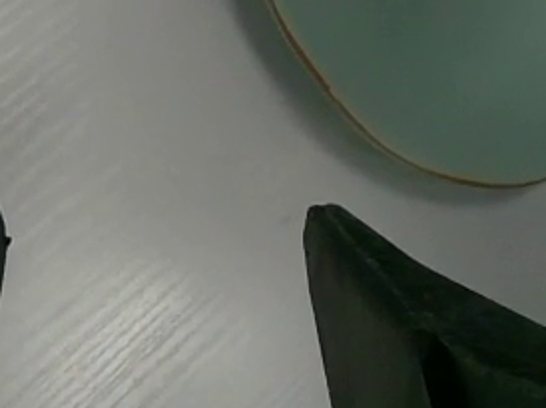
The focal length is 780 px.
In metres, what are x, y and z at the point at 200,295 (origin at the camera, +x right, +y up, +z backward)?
(-0.023, -0.028, -0.242)

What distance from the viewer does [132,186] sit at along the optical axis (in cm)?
23.0

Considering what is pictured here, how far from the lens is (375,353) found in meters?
0.101

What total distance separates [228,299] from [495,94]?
0.121 m

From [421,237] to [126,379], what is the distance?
116 mm

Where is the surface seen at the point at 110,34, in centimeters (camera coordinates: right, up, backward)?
(-4.8, 5.0, -22.5)

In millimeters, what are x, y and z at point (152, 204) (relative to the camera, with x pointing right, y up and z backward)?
(-36, 0, -233)

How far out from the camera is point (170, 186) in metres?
0.236

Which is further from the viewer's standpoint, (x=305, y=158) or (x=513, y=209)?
(x=513, y=209)

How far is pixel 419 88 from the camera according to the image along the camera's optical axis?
26.8 centimetres

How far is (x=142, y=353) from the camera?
0.233m

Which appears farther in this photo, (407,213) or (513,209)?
(513,209)

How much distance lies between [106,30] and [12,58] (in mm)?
29

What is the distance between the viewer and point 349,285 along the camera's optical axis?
11.6 cm

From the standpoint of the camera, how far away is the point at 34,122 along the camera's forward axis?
0.704ft

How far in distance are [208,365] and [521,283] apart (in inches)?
5.19

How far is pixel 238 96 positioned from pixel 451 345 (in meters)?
0.174

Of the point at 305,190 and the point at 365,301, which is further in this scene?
the point at 305,190

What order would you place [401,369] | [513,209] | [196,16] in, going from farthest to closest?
[513,209] > [196,16] > [401,369]

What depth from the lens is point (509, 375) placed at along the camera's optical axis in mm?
70

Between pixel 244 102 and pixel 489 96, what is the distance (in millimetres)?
92

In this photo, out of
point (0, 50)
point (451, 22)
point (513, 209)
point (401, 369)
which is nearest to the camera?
point (401, 369)

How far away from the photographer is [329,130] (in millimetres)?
265
